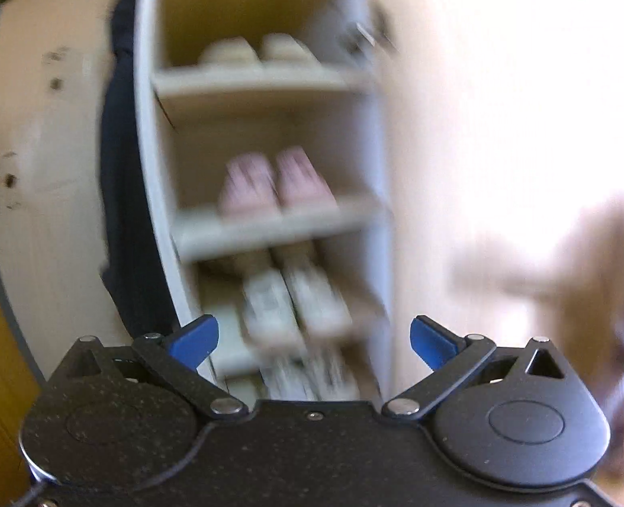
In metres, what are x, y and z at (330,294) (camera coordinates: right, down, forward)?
(0.027, 0.059, 0.431)

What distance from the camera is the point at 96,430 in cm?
4.0

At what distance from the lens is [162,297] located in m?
0.606

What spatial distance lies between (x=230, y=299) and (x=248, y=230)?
9.25 inches

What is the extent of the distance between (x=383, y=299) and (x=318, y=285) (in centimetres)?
10.6

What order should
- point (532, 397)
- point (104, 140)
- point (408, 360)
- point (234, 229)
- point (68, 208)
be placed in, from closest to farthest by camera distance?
point (532, 397), point (234, 229), point (408, 360), point (104, 140), point (68, 208)

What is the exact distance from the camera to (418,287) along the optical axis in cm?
37.6

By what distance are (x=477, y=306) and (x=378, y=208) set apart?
178 mm

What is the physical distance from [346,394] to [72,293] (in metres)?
1.048

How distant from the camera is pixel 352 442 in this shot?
0.048 m

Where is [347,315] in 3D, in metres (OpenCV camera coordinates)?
(0.049, 0.087, 0.409)

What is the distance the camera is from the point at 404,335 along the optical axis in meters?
0.414

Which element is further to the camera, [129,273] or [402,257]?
[129,273]

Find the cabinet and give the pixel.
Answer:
[152, 158]

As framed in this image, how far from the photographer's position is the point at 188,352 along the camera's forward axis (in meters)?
0.098

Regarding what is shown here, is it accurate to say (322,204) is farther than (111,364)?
Yes

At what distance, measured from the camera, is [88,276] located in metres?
0.864

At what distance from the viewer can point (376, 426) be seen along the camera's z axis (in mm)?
52
